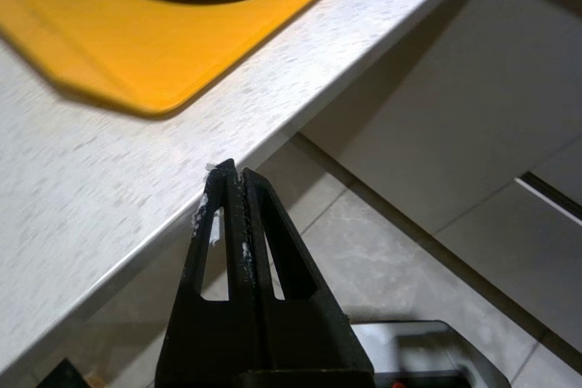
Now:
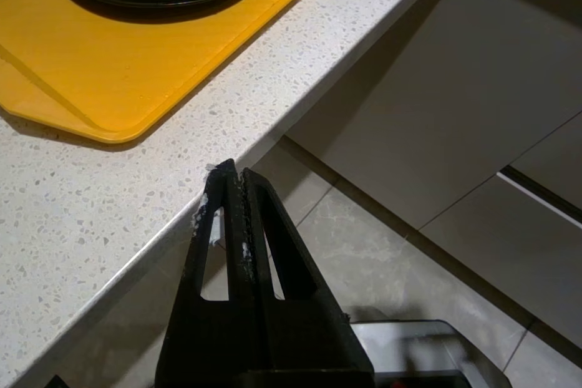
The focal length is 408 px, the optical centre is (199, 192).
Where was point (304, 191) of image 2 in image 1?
[318, 191]
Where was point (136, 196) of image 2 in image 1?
[172, 164]
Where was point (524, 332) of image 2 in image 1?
[536, 345]
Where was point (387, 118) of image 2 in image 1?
[407, 120]
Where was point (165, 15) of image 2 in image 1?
out of view
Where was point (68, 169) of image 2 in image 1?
[107, 137]
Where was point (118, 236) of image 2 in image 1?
[151, 201]
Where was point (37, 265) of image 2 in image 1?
[76, 223]
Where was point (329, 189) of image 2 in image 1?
[343, 190]
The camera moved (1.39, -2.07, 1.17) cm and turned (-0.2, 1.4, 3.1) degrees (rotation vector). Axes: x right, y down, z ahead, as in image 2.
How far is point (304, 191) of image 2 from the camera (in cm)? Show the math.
Same point in image 1: (318, 191)
Lens distortion: small
With the camera's turn undone = (318, 191) rotated by (0.2, -1.4, -3.1) degrees = (307, 183)
Parallax in y = 183 - 191 = -8 px, too small to triangulate
Estimated depth ≈ 116.1 cm
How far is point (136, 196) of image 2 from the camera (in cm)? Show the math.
Same point in image 1: (172, 164)
Lens distortion: small
With the camera's turn undone = (172, 164) rotated by (0.2, -1.4, -3.1) degrees = (160, 164)
Parallax in y = 164 - 196 = -32 px
Pixels from centre = 164 - 192 = -28 px
Depth = (focal length · move down - pixels from centre · move ahead) / parallax = (408 · (-2.07) - (-28) · 1.17) / (-32) = (-844.56 - (-32.76)) / (-32) = -811.8 / (-32) = 25.4 cm
